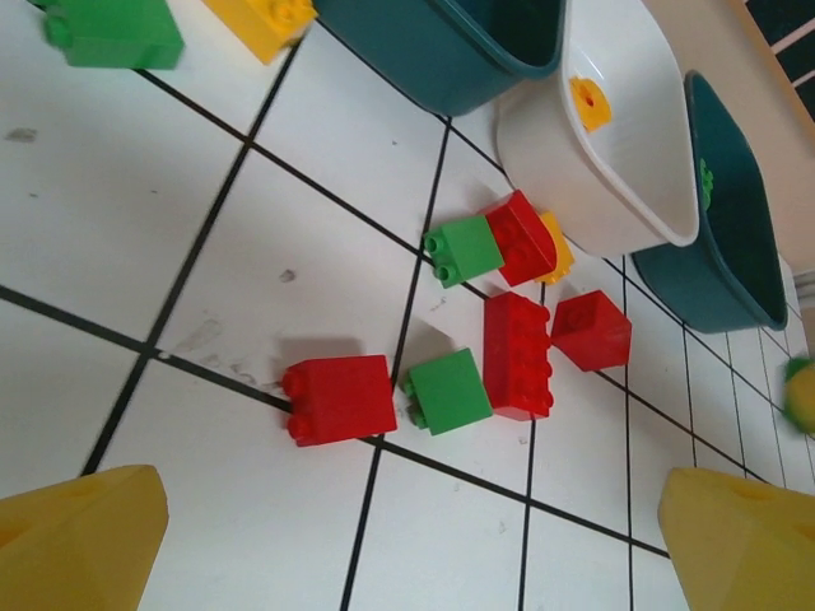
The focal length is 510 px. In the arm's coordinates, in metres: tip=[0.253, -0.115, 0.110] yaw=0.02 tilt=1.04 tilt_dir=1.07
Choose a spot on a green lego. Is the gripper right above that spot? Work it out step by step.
Green lego: pixel (99, 32)
Where the gripper would land: (210, 499)
Gap right in the picture ≈ -0.066 m
Gap up in the picture ≈ 0.149 m
Picture right, in the arm's axes = (cos(yaw), sin(yaw)) = (cos(0.02), sin(0.02)) = (1.000, 0.020)
Picture up, in the arm's axes = (-sin(yaw), cos(yaw)) = (-0.020, 1.000)
Move = gap right × picture right + gap up × picture up = -0.066 × (1.000, 0.020) + 0.149 × (-0.020, 1.000) = (-0.069, 0.148) m
New position = tip + move = (0.253, -0.115) + (-0.069, 0.148) = (0.184, 0.033) m
Distance to move = √((-0.069)² + 0.148²) = 0.163 m
Lined up (within 0.02 m)? 0.163 ≥ 0.02, so no
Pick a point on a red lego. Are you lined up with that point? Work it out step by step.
Red lego: pixel (340, 397)
Where the gripper would land: (210, 499)
Gap right in the picture ≈ 0.040 m
Gap up in the picture ≈ 0.037 m
Picture right, in the arm's axes = (cos(yaw), sin(yaw)) = (cos(0.02), sin(0.02)) = (1.000, 0.020)
Picture up, in the arm's axes = (-sin(yaw), cos(yaw)) = (-0.020, 1.000)
Move = gap right × picture right + gap up × picture up = 0.040 × (1.000, 0.020) + 0.037 × (-0.020, 1.000) = (0.039, 0.038) m
New position = tip + move = (0.253, -0.115) + (0.039, 0.038) = (0.292, -0.077) m
Distance to move = √(0.039² + 0.038²) = 0.054 m
Lined up (within 0.02 m)? 0.054 ≥ 0.02, so no
